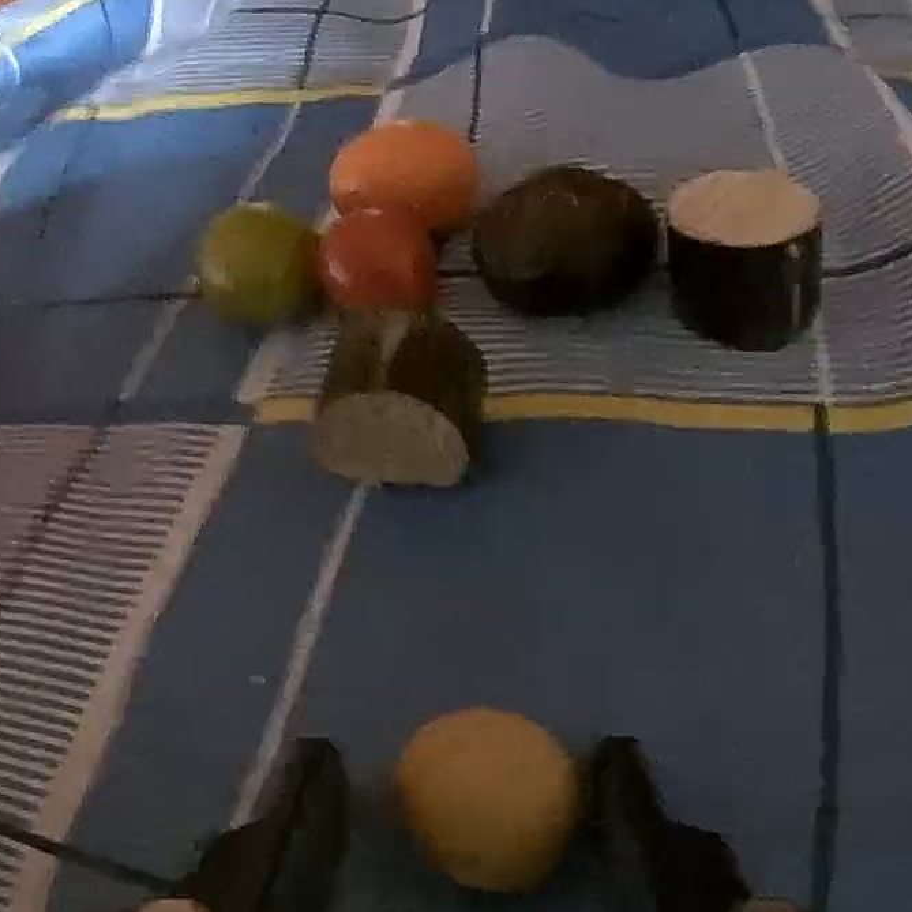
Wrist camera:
Question: If the green fruit at pixel (250, 259) were spun around to face directly away from the small tan round fruit at pixel (484, 781), which side of the picture would it be facing, right or left?
A) left
B) right
Answer: A)

Question: Which side of the frame, left or right, would you cut away to lose the dark cut cylinder at pixel (742, 235) while keeping the green fruit at pixel (250, 259)?
A) right
B) left
Answer: A)

Question: Suppose the picture is spun 180°: on which side of the small tan round fruit at pixel (484, 781) does the dark cut cylinder at pixel (742, 235) land, left or right?
A) right
B) left
Answer: B)

Question: If this photo were rotated 180 degrees, which would then sit nearer the top edge, the small tan round fruit at pixel (484, 781) or the dark cut cylinder at pixel (742, 235)?
A) the dark cut cylinder
B) the small tan round fruit
Answer: B)

Question: If the picture loses rows of pixels from its bottom, does the small tan round fruit at pixel (484, 781) outlast the green fruit at pixel (250, 259)?
A) no
B) yes
Answer: A)

